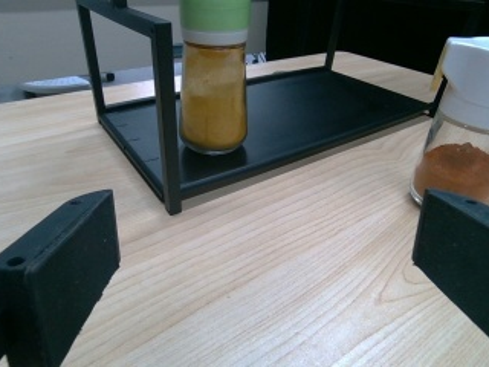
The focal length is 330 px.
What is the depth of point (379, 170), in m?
0.387
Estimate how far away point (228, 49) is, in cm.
31.3
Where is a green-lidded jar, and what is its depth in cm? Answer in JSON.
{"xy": [214, 19], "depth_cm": 28.8}
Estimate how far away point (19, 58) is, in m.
1.317
